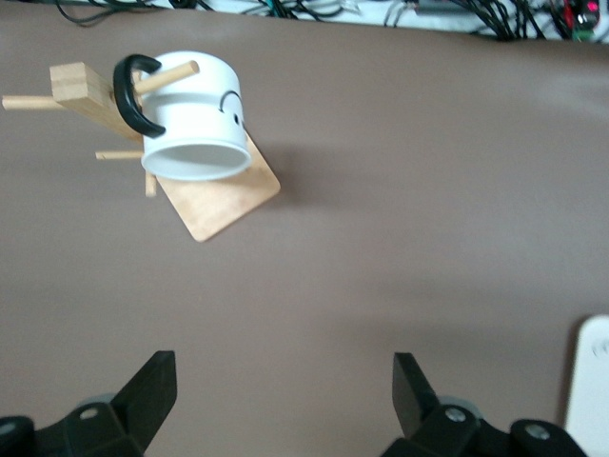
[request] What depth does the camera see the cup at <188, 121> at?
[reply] 293 mm
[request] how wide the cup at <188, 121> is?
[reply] 98 mm
